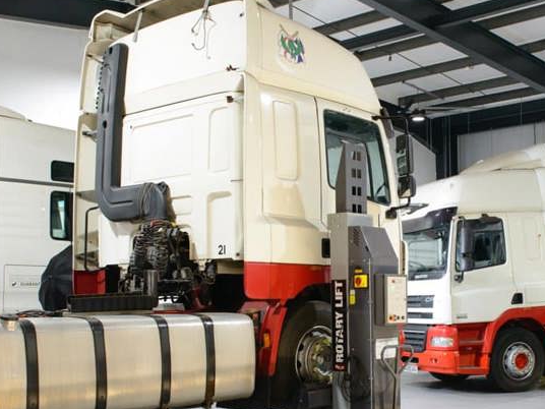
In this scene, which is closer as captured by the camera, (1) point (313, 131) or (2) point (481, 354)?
(1) point (313, 131)

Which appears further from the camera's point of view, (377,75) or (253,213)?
(377,75)

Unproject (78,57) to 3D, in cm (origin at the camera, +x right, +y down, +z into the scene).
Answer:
(-323, -245, 1458)

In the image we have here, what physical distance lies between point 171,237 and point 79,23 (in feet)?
28.4

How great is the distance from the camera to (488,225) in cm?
1090

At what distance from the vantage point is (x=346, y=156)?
5842mm

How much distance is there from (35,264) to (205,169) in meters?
4.62

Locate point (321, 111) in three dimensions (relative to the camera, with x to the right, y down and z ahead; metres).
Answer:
(0.39, -0.71, 6.31)

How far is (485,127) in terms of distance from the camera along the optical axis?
68.0ft

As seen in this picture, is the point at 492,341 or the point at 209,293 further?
the point at 492,341

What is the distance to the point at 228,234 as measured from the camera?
568cm

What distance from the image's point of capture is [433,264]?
11.0 meters

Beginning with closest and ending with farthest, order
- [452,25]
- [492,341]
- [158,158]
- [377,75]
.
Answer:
[158,158], [492,341], [452,25], [377,75]

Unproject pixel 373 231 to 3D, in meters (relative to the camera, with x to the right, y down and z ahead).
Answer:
(0.73, 0.19, 5.77)

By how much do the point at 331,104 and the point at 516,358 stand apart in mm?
5994

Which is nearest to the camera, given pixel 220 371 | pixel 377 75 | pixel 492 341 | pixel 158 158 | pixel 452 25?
pixel 220 371

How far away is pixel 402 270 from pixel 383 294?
1.34 meters

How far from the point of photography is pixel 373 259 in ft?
18.5

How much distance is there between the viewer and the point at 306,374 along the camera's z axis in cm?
597

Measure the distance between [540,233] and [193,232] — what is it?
685cm

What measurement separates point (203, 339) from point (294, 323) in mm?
979

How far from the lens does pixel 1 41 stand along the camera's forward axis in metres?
13.6

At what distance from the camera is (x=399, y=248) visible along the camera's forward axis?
22.4 ft
